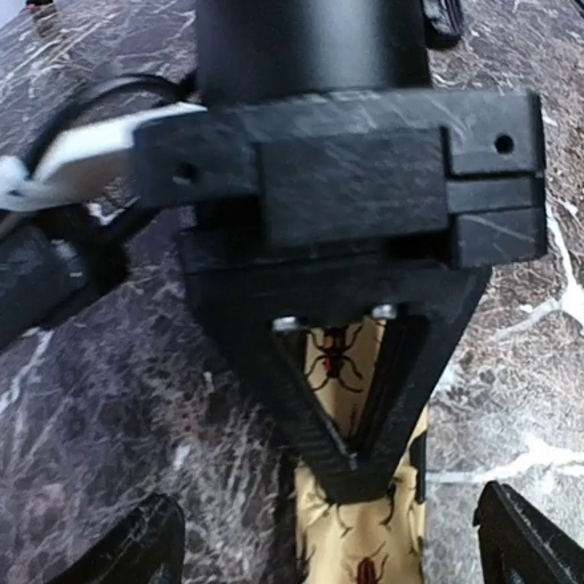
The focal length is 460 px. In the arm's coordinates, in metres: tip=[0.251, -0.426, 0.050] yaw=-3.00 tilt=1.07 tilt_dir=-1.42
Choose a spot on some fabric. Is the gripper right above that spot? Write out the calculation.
Fabric: at (361, 546)
Spot straight below the gripper: (333, 528)
Offset right in the picture ≈ 0.007 m
Offset up in the picture ≈ -0.005 m
Picture right, in the arm's axes = (cos(yaw), sin(yaw)) = (cos(-3.00), sin(-3.00)) = (-0.990, -0.141)
Picture up, in the arm's axes = (-sin(yaw), cos(yaw)) = (0.141, -0.990)
Move = offset right × picture right + offset up × picture up = 0.007 × (-0.990, -0.141) + (-0.005) × (0.141, -0.990) = (-0.008, 0.004) m
Target = tip + move = (0.251, -0.426) + (-0.008, 0.004) = (0.243, -0.422) m
Distance to move = √((-0.008)² + 0.004²) = 0.009 m
Lined up (within 0.02 m)? 0.009 < 0.02, so yes
